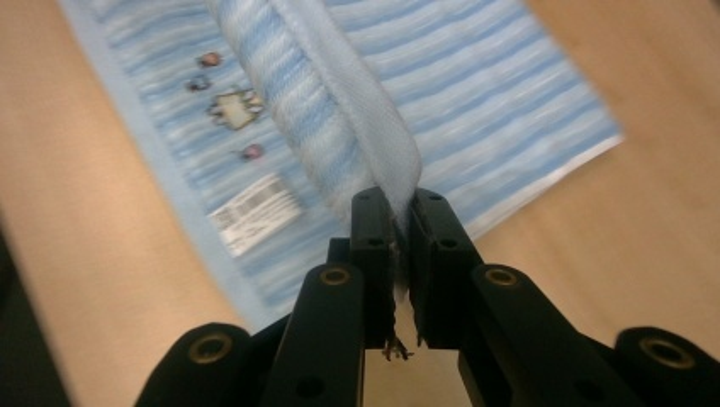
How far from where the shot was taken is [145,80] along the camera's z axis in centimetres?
20.1

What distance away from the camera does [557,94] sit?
0.240 m

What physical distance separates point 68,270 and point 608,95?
1.081 feet

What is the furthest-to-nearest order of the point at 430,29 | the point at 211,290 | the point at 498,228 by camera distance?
the point at 430,29, the point at 498,228, the point at 211,290

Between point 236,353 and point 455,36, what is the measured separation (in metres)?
0.239

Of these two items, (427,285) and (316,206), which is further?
(316,206)

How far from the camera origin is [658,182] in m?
0.234

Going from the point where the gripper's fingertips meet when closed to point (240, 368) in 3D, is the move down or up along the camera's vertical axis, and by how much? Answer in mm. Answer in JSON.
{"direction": "down", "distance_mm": 18}

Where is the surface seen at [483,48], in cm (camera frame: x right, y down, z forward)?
(8.1, -10.1, 24.0)

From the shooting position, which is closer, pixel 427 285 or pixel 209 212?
pixel 427 285

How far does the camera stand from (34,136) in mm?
185

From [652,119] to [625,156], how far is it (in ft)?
0.130

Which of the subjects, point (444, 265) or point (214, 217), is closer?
point (444, 265)

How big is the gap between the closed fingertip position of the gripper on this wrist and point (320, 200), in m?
0.090

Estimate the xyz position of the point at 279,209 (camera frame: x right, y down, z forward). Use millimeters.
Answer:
(-42, 3, 193)

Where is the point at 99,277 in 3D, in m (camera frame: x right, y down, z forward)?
(-0.122, 0.035, 0.172)

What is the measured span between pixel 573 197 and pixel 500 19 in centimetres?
12.9

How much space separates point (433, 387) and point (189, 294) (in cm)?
12.7

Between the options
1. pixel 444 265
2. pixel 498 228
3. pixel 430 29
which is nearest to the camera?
pixel 444 265

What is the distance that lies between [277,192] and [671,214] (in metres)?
0.241

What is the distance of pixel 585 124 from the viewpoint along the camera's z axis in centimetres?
23.7

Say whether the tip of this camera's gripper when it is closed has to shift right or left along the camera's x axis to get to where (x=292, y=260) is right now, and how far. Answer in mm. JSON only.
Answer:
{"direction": "left", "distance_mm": 42}

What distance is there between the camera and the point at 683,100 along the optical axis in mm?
255

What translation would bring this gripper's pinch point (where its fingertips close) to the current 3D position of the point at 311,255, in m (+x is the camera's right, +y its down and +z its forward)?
(-0.033, 0.020, 0.077)

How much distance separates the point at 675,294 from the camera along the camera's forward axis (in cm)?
21.5

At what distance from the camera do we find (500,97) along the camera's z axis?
23.2 centimetres

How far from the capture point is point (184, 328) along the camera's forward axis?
0.563ft
